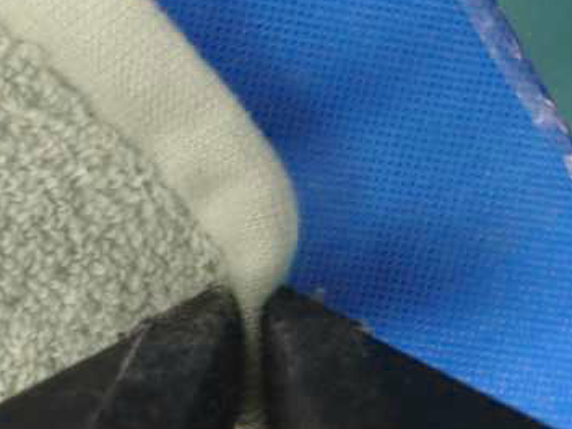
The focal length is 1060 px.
### what depth is the surface at (291, 397) at
[inches] Round it. Don't use digits.
Four inches

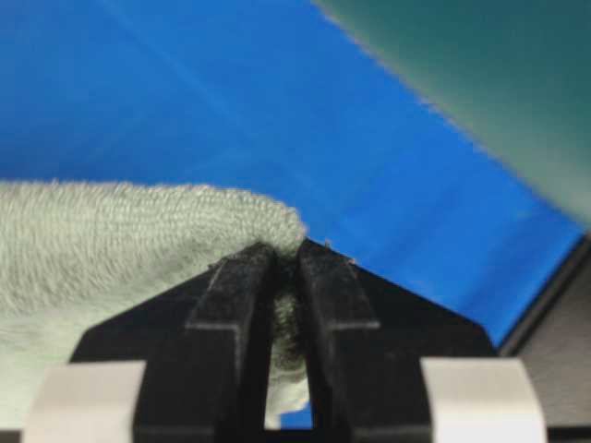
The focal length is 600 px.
### what depth is the surface at (397, 429) at
[inches] Round it. Don't use digits.
Three inches

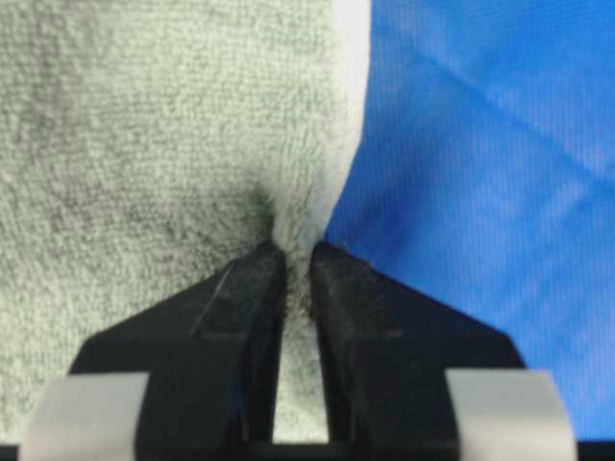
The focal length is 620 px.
### what depth is the surface at (479, 60) at
[inches] Round it. Don't use digits.
Six inches

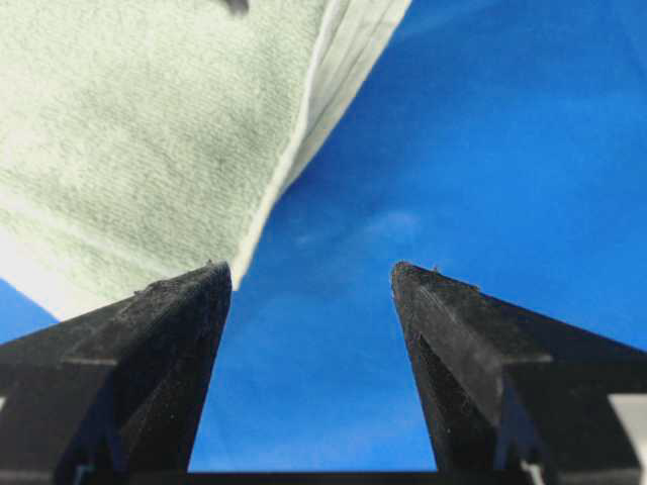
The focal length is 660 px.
### what depth is the surface at (134, 83) at
[inches] Round it. Don't use digits.
Twelve inches

